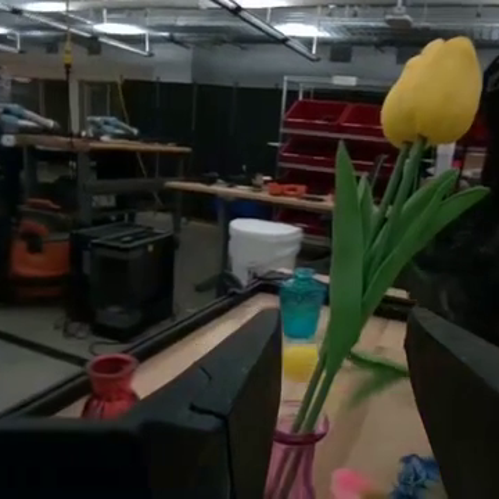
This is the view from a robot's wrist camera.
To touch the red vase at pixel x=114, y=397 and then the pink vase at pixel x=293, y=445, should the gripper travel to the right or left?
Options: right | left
right
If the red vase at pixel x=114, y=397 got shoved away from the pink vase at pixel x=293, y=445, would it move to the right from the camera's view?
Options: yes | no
no
